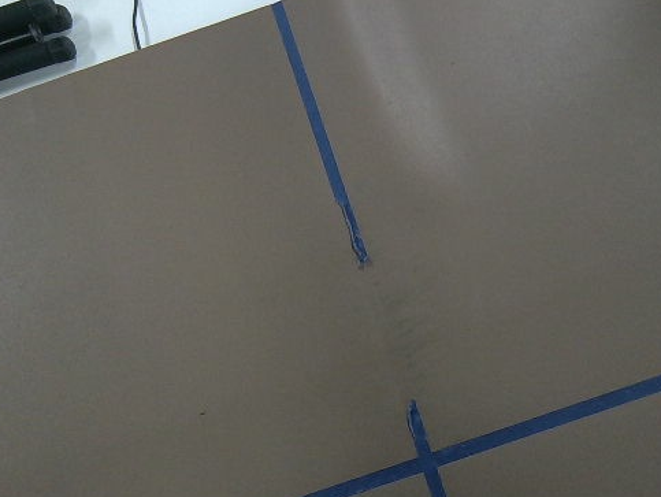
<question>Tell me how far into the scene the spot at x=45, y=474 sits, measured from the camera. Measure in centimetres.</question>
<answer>47.4 centimetres</answer>
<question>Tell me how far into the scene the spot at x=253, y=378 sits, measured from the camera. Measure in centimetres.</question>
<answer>46.8 centimetres</answer>
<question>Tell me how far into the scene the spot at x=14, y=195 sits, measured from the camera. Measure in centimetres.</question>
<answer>55.3 centimetres</answer>
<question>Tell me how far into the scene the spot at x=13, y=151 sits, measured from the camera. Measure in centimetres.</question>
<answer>56.7 centimetres</answer>
